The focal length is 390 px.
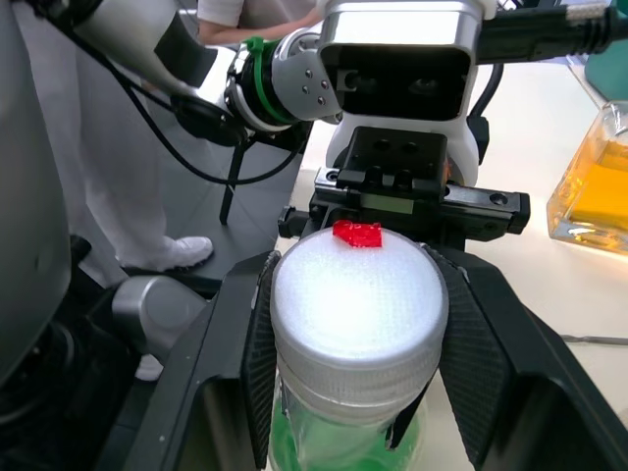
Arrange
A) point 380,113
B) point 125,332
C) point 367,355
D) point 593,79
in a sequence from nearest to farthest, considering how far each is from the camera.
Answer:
point 367,355 → point 380,113 → point 125,332 → point 593,79

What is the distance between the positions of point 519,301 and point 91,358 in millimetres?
408

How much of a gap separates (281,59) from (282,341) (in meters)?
0.217

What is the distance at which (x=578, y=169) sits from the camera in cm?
32.8

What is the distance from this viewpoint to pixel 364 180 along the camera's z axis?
131 mm

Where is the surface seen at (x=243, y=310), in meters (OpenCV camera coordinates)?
(-0.013, 0.014, 0.070)

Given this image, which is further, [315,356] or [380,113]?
[380,113]

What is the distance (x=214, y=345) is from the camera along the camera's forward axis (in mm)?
63

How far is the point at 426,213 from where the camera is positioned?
13.2 centimetres

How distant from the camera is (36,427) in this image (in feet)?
1.070

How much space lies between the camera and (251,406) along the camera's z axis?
6.2 centimetres

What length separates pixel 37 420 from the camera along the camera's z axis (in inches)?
12.85

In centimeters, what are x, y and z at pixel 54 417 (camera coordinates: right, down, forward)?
(-22.8, 16.2, 33.6)

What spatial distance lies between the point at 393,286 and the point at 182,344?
42mm

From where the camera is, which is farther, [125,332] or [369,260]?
[125,332]

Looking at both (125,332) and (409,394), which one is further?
(125,332)

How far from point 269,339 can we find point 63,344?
0.360m

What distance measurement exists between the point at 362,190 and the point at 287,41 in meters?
0.157

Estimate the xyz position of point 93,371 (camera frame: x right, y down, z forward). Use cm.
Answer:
(-21.2, 13.3, 37.0)

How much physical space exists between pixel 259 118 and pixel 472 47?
8.16 inches

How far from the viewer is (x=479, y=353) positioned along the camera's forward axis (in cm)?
6.6

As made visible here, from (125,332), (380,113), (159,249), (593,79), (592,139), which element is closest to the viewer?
(380,113)

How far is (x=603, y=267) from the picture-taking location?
1.094ft
